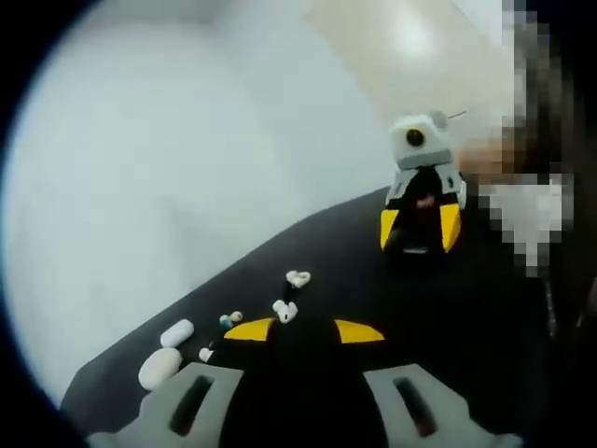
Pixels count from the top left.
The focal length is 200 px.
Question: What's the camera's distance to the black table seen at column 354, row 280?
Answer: about 18.4 centimetres

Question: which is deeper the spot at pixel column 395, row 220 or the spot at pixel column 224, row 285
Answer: the spot at pixel column 224, row 285

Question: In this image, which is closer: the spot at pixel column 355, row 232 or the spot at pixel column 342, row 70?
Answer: the spot at pixel column 355, row 232

